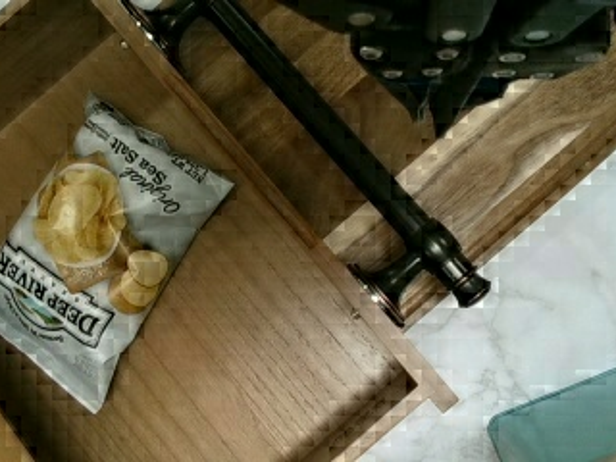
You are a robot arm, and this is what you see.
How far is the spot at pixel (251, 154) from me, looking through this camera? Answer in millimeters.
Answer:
approx. 451 mm
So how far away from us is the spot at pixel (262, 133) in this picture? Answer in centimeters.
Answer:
approx. 45.1 cm
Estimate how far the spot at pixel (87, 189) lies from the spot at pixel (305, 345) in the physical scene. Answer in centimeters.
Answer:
approx. 18.2 cm
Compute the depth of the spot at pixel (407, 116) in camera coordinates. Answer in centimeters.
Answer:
approx. 44.3 cm
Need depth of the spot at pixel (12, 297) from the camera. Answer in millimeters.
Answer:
approx. 411 mm
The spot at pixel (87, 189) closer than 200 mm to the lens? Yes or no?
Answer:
no
